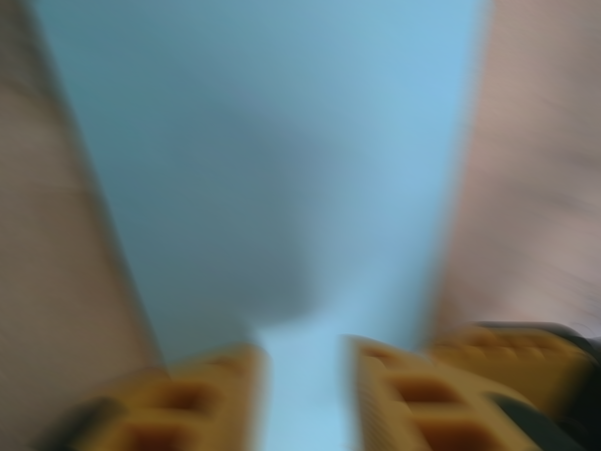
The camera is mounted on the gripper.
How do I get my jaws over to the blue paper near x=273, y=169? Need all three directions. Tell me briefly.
Approximately 0.005 m left, 0.049 m up and 0.001 m forward.

